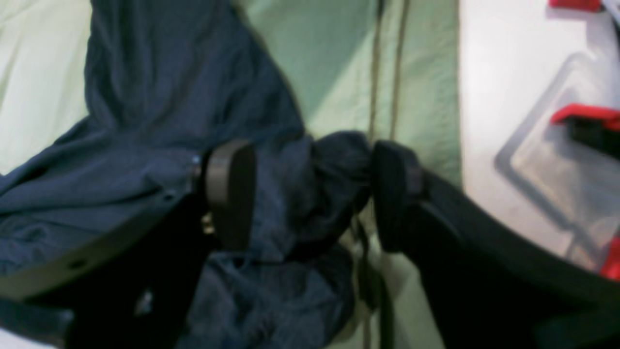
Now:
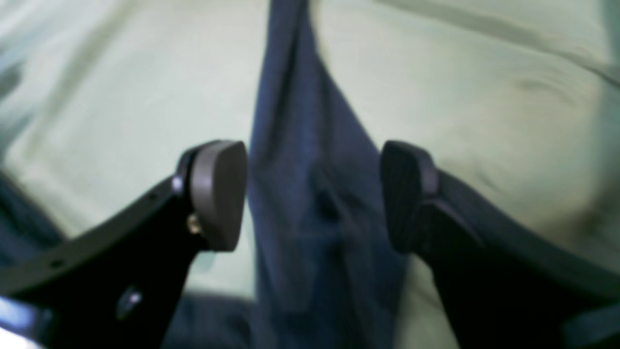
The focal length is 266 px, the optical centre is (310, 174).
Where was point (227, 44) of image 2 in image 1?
[54, 19]
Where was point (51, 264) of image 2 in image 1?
on the gripper
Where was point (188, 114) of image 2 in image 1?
[41, 70]
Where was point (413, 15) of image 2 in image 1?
out of view
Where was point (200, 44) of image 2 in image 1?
[42, 27]
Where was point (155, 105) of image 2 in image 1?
[25, 75]
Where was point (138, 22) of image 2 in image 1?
[11, 33]
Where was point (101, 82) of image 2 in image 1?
[0, 77]
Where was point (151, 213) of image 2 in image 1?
on the gripper
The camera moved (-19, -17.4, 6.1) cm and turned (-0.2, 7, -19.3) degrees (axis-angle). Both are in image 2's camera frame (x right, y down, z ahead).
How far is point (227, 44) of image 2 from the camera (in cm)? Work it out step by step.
Same point in image 1: (54, 19)
Lens distortion: small
Without the rotation = (54, 19) rotated by (0.2, -7, 19.3) degrees = (62, -93)
Disparity in x = 62 - 227 = -165 px
Pixels from centre = 62 - 310 = -248 px
Depth = (focal length * move right - pixels from centre * move ahead) / disparity = (266 * (-19) - (-248) * 6.1) / (-165) = (-5054 - (-1512.8)) / (-165) = -3541.2 / (-165) = 21.5 cm
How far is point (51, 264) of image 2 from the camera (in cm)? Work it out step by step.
Same point in image 1: it moves with the camera, so can't triangulate
Estimated depth ~ 4.8 cm
